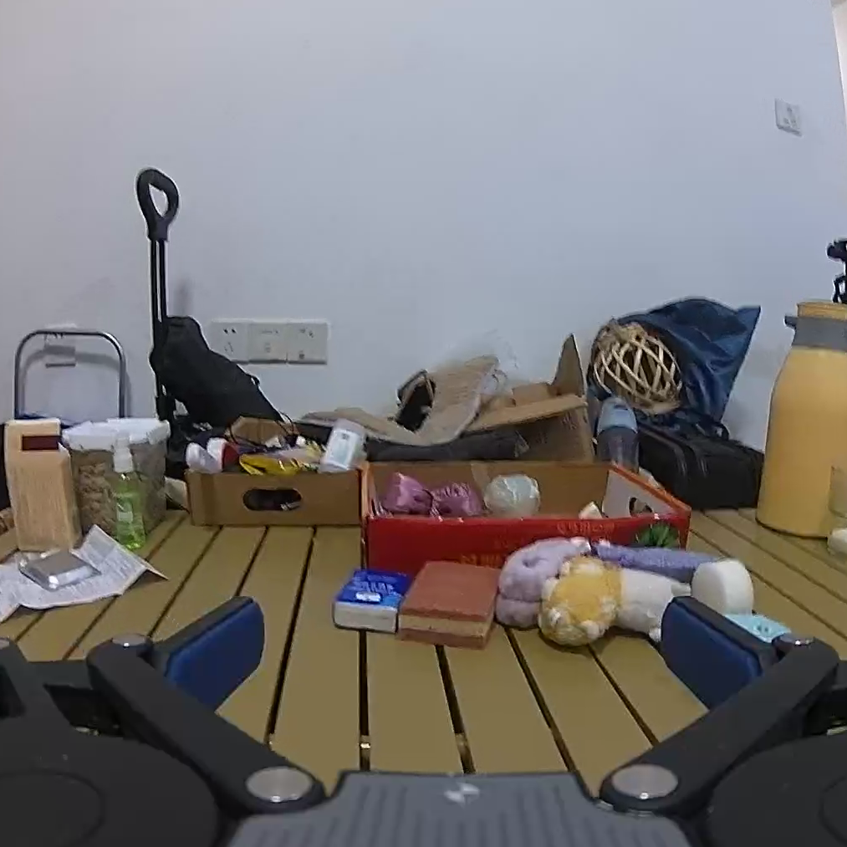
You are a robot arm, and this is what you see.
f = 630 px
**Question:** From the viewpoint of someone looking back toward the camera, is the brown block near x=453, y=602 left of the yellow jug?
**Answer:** No.

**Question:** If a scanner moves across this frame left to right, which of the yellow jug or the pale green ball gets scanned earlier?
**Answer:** The pale green ball.

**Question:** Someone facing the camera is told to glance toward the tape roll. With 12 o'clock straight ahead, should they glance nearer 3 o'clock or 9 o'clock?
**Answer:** 9 o'clock.

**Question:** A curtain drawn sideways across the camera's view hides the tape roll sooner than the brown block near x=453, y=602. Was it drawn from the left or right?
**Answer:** Right.

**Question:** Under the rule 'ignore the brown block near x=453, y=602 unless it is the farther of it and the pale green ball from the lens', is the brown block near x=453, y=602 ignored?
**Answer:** Yes.

